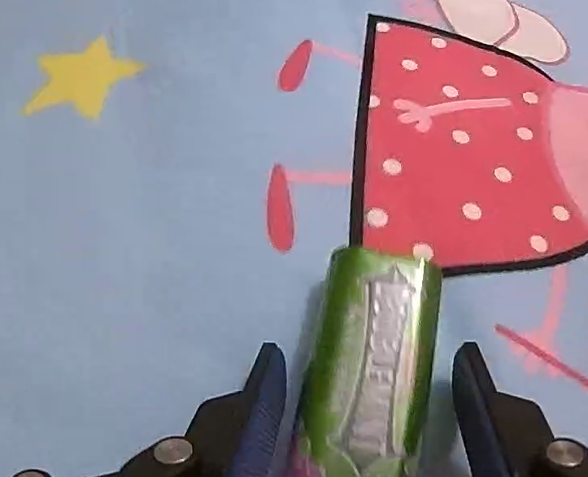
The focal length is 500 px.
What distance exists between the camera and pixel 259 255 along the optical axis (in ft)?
0.507

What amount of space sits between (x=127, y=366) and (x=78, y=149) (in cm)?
8.5

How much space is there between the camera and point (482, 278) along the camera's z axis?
0.151 m

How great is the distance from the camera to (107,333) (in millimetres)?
140

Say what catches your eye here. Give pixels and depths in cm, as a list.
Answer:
- blue cartoon tablecloth (37, 244): 15.3 cm

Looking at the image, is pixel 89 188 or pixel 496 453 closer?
pixel 496 453

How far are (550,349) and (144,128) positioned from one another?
16.1 centimetres

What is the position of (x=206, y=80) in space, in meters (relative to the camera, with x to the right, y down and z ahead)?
(-0.037, -0.063, 0.193)

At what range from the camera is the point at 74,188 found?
0.165 m

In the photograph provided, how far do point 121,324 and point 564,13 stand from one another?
28.0 centimetres

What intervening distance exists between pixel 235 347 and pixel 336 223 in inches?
2.04

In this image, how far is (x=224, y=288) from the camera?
0.488ft

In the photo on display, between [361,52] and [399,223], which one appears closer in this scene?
[399,223]

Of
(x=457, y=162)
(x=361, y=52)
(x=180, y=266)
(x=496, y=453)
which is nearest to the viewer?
(x=496, y=453)

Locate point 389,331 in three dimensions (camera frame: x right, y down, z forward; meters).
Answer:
(0.022, 0.022, 0.115)

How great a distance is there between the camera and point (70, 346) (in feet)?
0.449

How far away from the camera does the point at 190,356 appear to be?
138mm

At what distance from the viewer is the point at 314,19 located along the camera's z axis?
0.213 m
